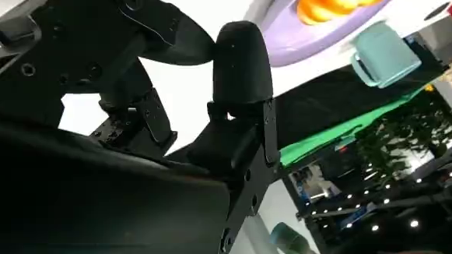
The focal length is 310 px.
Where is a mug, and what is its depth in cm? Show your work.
Pixel: (384, 58)
Edge pixels: (357, 75), (401, 40)
Size in pixels = √((401 − 357)² + (75 − 40)²) = 56 px
Physical size ≈ 9.1 cm
Depth = focal length × physical size / size in pixels = 310 × 9.1 / 56 = 50.4 cm
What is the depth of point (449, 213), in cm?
422.8
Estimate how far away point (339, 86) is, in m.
1.008
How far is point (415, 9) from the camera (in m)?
0.565
